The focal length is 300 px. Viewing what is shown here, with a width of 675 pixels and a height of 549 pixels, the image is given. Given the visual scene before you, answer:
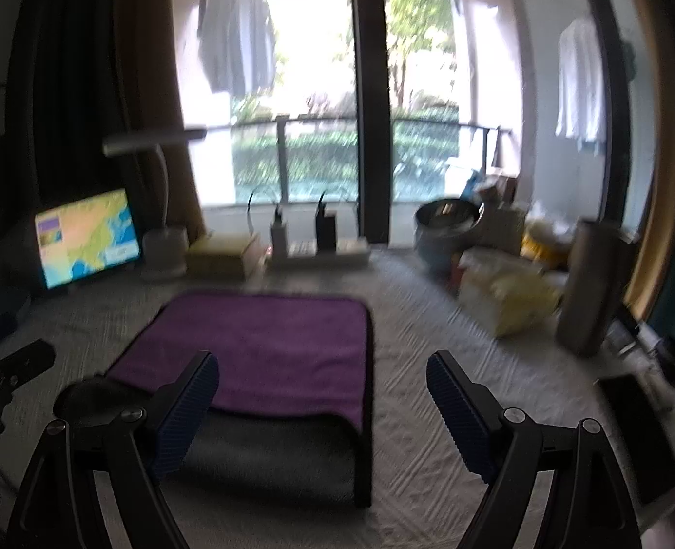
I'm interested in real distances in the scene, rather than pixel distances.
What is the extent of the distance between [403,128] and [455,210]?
1.678 metres

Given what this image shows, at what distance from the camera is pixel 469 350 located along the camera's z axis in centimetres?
31.5

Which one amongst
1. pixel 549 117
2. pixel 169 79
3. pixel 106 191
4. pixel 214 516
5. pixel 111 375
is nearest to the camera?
pixel 214 516

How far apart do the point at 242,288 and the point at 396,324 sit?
25.1 centimetres

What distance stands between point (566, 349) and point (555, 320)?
0.063 m

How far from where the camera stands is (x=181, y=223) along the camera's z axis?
58.7 centimetres

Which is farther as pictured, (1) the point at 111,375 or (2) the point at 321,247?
(2) the point at 321,247

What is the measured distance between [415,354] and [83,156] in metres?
0.772

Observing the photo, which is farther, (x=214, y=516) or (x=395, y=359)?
(x=395, y=359)

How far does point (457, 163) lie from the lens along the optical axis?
199.4 cm

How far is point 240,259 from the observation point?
48.1 cm

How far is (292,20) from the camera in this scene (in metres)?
0.555

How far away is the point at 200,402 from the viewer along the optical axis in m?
0.090

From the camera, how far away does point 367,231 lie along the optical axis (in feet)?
2.312

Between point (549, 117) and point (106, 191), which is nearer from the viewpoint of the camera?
point (106, 191)

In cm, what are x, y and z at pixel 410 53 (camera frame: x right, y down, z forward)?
(47.8, -138.1, 148.1)

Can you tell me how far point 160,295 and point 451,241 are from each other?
47.7 cm

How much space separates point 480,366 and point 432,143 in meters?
2.010

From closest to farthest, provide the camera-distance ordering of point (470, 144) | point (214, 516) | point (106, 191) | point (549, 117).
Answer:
point (214, 516) < point (106, 191) < point (549, 117) < point (470, 144)

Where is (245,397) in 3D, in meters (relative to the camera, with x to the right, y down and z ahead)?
(-0.085, 0.116, 0.256)

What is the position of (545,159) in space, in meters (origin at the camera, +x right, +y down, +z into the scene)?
(1.510, -0.809, 1.664)

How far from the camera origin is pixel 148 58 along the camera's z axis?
401 millimetres

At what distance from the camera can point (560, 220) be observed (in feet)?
1.499
